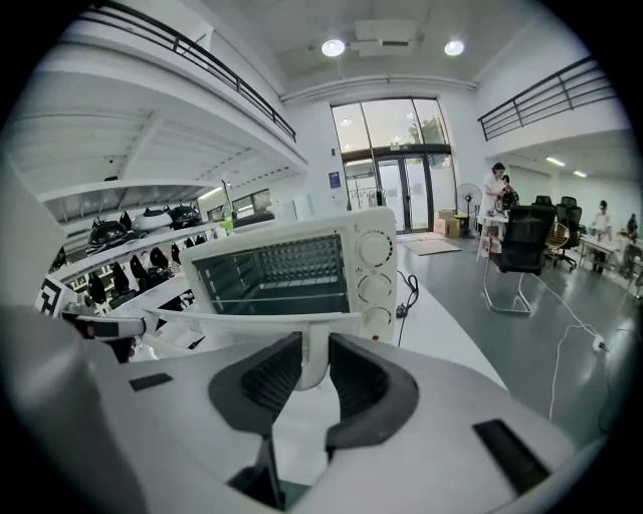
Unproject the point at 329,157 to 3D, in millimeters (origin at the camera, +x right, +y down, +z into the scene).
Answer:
(317, -2975, 3894)

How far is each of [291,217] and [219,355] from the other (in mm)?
4568

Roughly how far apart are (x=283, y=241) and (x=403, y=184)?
16.700 feet

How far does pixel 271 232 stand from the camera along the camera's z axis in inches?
8.63

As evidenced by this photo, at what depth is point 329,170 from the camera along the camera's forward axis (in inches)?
158.27

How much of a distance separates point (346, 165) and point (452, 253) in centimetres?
364.4

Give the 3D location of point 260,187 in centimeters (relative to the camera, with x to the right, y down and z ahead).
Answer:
(-190.4, -240.7, 457.6)

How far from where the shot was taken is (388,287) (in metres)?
0.217

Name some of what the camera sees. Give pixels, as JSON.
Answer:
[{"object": "handle", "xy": [315, 357]}]

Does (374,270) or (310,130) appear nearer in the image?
(374,270)

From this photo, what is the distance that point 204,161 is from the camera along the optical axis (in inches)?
90.05

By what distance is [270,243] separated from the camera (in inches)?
8.98

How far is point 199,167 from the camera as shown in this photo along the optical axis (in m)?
2.418

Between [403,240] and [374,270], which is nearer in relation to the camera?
[374,270]

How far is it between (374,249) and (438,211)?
5200 millimetres

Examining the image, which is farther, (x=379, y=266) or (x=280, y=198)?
(x=280, y=198)

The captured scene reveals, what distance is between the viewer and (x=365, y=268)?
21.4 centimetres

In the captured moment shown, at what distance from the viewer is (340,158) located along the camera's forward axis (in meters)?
3.846
